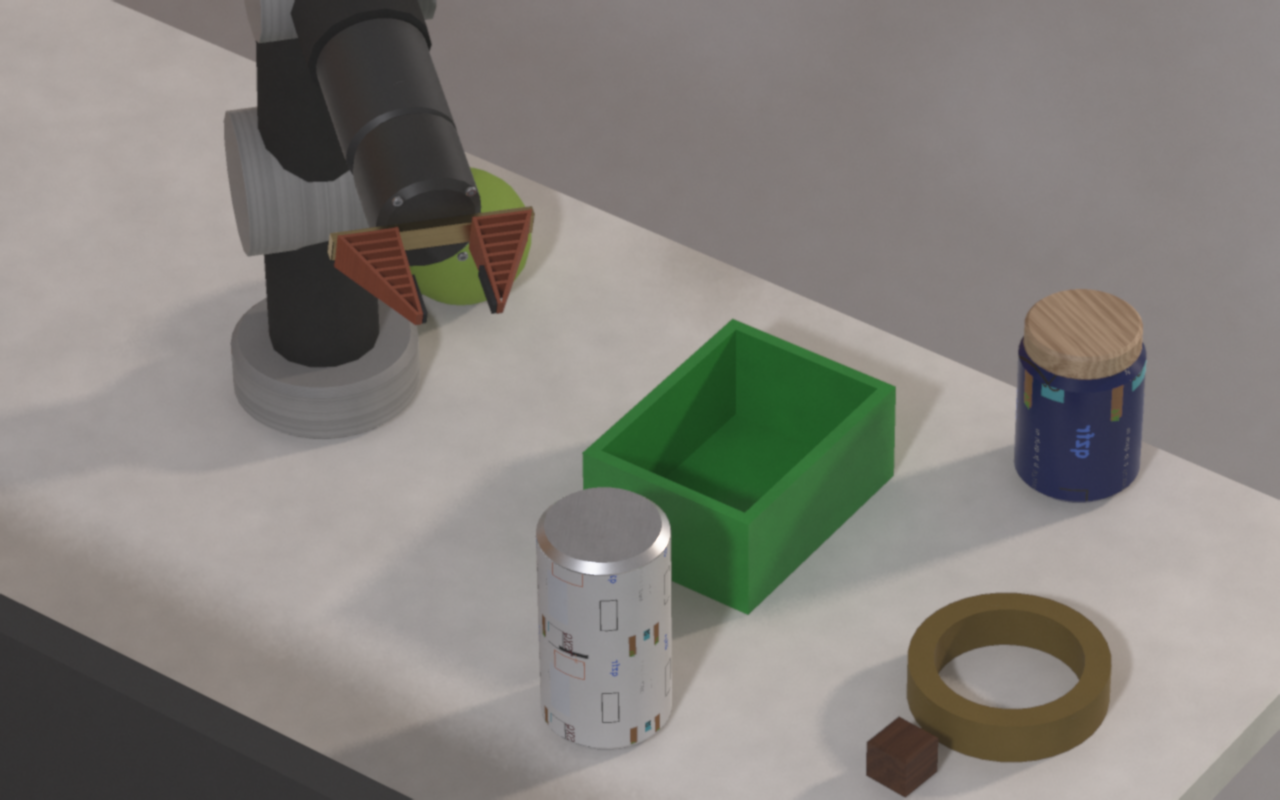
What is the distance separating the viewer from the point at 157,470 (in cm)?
294.7

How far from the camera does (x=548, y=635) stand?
8.979 ft

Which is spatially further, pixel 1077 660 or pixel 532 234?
pixel 532 234

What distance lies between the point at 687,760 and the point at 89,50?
71.4 cm

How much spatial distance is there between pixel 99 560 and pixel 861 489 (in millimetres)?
400

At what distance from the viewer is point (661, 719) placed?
109.13 inches

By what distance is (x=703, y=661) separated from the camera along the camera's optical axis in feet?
9.256

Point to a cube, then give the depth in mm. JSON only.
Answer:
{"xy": [902, 756], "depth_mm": 2726}

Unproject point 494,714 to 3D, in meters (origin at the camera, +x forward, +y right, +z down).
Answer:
(2.791, -0.073, 0.158)

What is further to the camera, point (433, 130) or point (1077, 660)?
point (1077, 660)

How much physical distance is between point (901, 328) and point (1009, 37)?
0.424 m

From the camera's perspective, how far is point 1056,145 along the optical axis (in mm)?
4661

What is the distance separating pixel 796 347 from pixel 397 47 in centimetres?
45.3

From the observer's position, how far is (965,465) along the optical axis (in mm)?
2943

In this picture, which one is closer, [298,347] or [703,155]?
[298,347]

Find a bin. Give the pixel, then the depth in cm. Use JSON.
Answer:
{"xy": [750, 458], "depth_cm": 294.5}

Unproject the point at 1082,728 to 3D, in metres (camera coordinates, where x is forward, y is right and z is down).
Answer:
(2.763, 0.221, 0.164)

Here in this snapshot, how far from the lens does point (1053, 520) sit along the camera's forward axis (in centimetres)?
290.6

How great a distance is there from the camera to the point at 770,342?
293.0 centimetres
